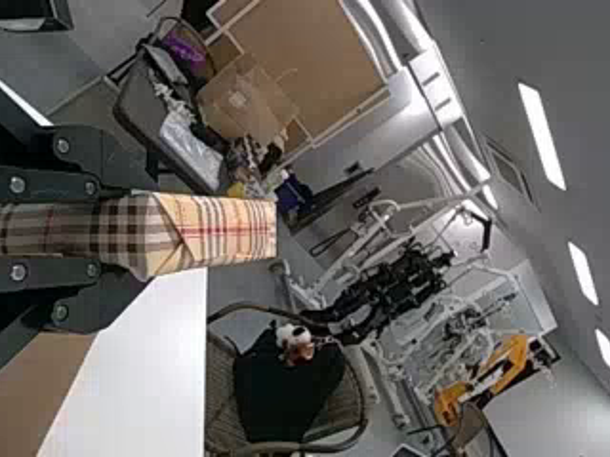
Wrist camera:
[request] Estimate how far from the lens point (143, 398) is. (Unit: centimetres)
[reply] 55.4 cm or so.
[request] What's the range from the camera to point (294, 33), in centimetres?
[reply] It's 326.5 cm away.
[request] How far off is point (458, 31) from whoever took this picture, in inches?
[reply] Point (458, 31) sits about 161.7 in away.
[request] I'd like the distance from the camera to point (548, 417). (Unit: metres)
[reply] It's roughly 7.654 m from the lens.
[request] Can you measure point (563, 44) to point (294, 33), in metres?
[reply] Best guess: 1.950 m.
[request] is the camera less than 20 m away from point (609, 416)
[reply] yes
